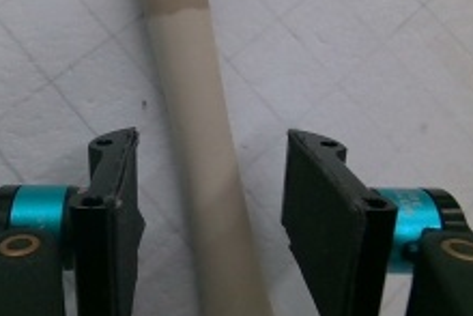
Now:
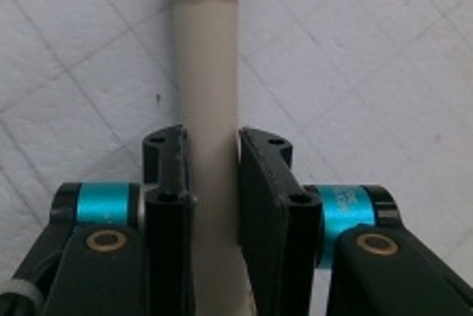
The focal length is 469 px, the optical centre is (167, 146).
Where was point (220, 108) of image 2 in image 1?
[206, 111]
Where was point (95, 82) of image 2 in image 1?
[80, 92]
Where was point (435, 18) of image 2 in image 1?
[414, 8]
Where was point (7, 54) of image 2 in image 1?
out of view
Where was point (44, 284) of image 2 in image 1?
on the gripper
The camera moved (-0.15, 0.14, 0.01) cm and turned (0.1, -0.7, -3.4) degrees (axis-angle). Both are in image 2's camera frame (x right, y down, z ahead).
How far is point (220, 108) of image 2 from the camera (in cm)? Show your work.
Same point in image 1: (206, 111)
Lens distortion: small
With the camera's turn undone = (206, 111) rotated by (-0.1, 0.7, 3.4) degrees = (214, 114)
Shift in x = 214 - 220 = -6 px, too small to triangulate
Estimated depth ≈ 9.5 cm
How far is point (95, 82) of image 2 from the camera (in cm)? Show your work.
Same point in image 1: (80, 92)
Lens distortion: small
With the camera's turn undone = (80, 92) rotated by (-0.1, 0.7, 3.4) degrees = (89, 88)
Shift in x = 89 - 95 = -6 px, too small to triangulate
Estimated depth ≈ 11.7 cm
